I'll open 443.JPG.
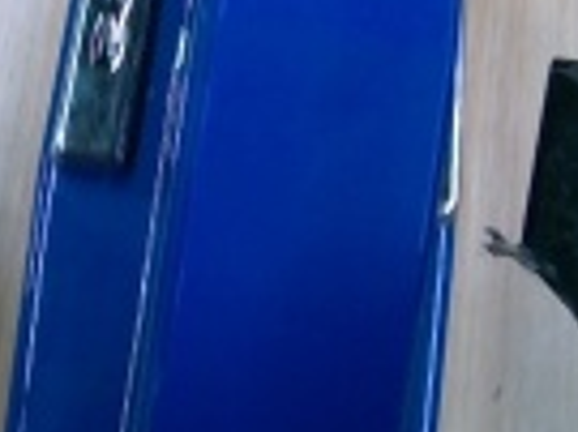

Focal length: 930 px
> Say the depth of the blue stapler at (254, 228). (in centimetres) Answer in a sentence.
The camera is 8.7 cm from the blue stapler at (254, 228).
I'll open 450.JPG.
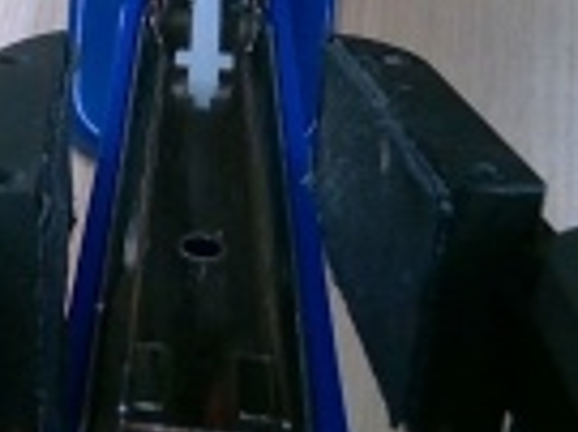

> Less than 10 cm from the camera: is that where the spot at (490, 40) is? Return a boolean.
False
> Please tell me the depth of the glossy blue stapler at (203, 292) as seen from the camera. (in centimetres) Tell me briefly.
Close to 8.9 cm.
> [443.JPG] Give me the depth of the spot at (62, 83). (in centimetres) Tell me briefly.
Depth: 12.1 cm.
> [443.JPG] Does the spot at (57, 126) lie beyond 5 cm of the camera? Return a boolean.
True
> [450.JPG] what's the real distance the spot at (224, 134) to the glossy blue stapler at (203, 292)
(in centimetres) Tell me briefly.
About 2.8 cm.
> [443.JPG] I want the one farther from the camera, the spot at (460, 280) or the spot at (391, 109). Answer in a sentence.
The more distant is the spot at (460, 280).
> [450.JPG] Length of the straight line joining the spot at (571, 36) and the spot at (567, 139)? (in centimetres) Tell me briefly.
Approximately 2.2 cm.
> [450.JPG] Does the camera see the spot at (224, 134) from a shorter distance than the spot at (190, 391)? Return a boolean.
False
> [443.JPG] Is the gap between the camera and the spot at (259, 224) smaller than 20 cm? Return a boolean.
True
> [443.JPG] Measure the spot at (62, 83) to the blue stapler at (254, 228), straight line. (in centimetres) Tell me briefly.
roughly 4.7 cm
